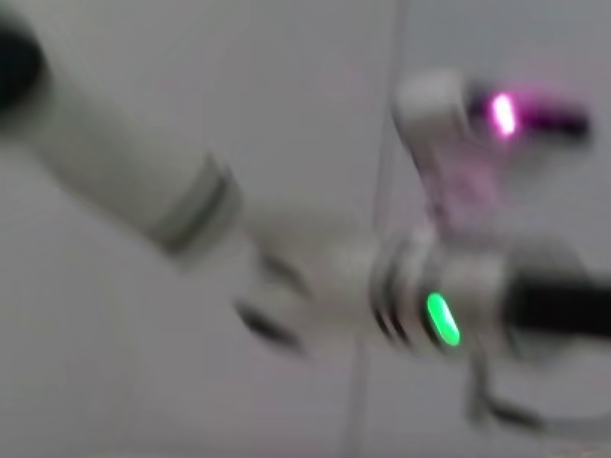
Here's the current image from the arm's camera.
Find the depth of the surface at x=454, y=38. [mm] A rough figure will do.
761
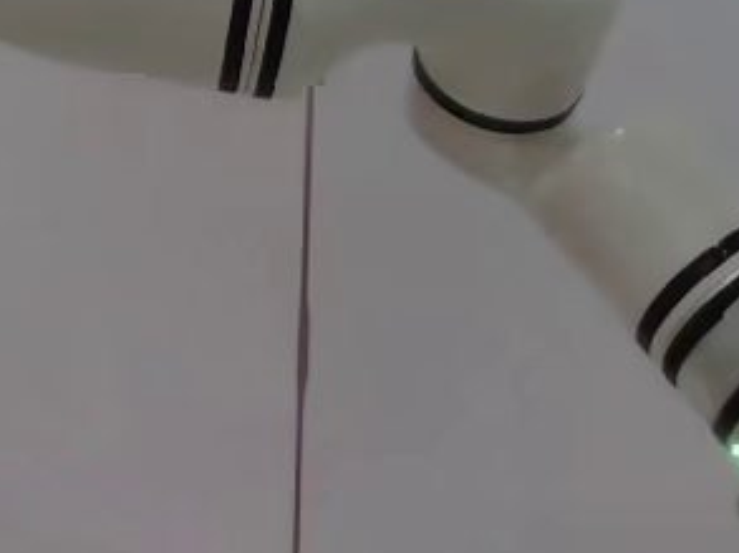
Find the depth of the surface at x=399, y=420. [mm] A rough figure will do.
851
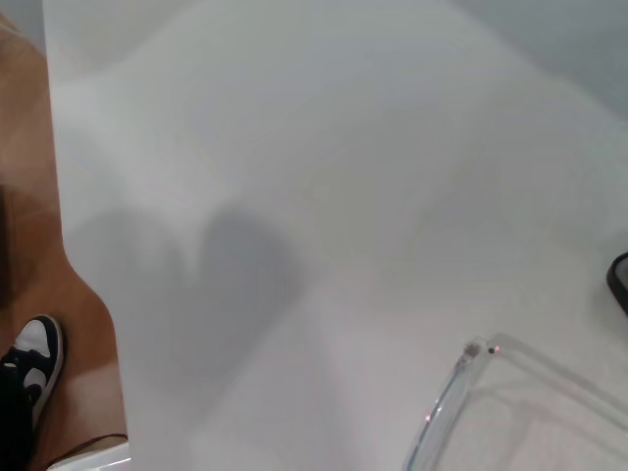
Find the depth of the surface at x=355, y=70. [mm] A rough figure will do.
331
